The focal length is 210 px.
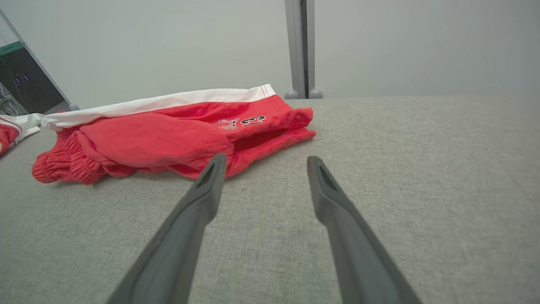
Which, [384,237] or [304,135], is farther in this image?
[304,135]

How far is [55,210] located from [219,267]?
196mm

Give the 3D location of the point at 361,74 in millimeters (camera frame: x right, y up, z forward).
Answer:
(242, 197, 539)

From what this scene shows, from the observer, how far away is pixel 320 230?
144 millimetres

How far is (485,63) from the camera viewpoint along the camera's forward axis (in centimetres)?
45.0

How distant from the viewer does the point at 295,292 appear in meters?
0.118

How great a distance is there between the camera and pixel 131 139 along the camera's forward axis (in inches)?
7.51

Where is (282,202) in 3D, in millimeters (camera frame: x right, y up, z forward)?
(11, -43, 167)

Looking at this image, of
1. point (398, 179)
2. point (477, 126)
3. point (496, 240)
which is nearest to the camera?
point (496, 240)

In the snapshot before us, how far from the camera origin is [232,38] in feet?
1.809

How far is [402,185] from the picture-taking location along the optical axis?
162mm

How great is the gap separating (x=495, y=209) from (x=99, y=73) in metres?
0.996

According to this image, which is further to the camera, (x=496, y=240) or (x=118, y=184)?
(x=118, y=184)

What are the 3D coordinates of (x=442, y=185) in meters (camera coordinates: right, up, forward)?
(0.136, -0.029, 0.157)

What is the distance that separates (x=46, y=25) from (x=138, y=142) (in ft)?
2.741

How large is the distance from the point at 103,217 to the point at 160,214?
2.28 inches

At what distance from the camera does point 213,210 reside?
8.7 cm

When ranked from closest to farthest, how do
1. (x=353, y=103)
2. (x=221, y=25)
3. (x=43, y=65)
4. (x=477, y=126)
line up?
(x=477, y=126) → (x=353, y=103) → (x=221, y=25) → (x=43, y=65)

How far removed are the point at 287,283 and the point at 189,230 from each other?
0.084 m

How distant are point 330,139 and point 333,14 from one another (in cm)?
39.9

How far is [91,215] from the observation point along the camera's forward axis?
0.187 m

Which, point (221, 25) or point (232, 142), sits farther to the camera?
point (221, 25)

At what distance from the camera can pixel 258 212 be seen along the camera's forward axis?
0.536 ft
